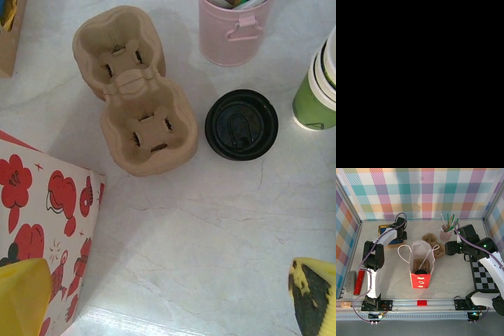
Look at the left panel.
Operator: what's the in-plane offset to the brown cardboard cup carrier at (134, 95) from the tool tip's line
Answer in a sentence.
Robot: I'd say 3.9 cm left and 0.7 cm up.
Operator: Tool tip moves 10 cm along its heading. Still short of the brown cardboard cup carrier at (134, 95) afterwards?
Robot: yes
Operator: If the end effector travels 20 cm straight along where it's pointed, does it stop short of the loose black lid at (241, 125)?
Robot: yes
